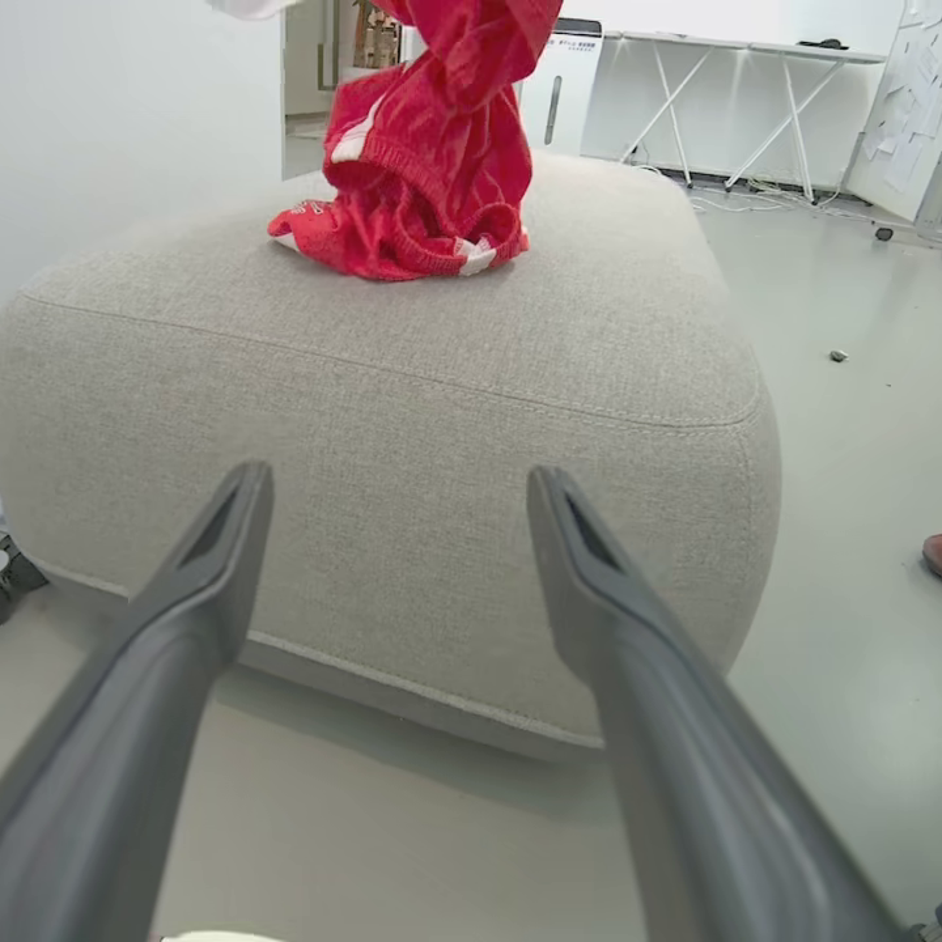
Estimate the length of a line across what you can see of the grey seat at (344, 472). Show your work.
Actual size ≈ 53.2 cm
Edge pixels: (4, 505), (779, 430)
Size in pixels = √((779 - 4)² + (505 - 430)²) = 779 px
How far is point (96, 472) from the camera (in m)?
0.43
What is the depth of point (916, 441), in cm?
106.0
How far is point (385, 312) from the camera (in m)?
0.39
